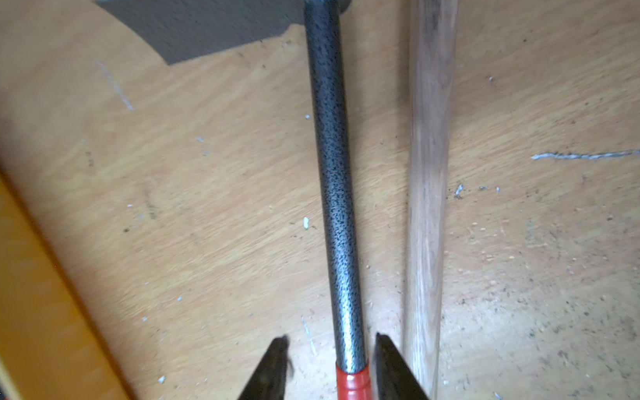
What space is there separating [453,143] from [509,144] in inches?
1.32

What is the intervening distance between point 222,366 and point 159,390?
7.9cm

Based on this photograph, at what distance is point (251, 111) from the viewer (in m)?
0.20

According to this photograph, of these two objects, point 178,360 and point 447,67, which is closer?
point 447,67

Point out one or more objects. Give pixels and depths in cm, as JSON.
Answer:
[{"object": "small hoe", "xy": [334, 172], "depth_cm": 16.5}]

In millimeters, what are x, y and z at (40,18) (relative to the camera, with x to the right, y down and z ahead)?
(-254, -154, 243)

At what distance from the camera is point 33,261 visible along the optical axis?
24.9 cm

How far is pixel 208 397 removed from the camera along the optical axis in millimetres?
241

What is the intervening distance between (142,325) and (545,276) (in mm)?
334

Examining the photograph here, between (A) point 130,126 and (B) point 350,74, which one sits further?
(A) point 130,126

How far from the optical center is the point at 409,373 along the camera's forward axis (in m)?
0.07

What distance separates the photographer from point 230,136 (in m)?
0.21

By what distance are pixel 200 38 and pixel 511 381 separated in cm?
30.7

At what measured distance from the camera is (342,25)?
0.18 m

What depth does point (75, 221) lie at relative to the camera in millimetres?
257

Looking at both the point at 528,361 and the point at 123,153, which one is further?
the point at 123,153

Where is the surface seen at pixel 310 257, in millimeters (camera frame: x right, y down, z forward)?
(-7, 42, 204)

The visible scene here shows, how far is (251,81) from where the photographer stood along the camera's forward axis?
201 mm
